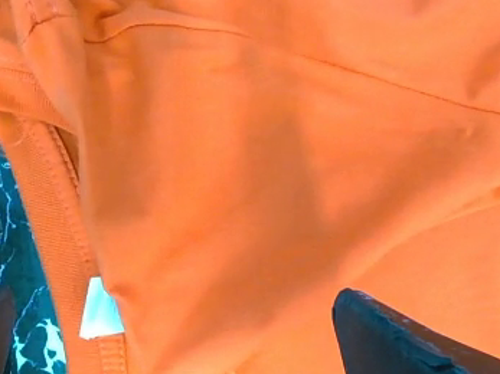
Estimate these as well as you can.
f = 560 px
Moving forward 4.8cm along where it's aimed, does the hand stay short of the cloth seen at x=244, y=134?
yes
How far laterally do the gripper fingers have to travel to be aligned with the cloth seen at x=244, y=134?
For the cloth seen at x=244, y=134: 26mm right.
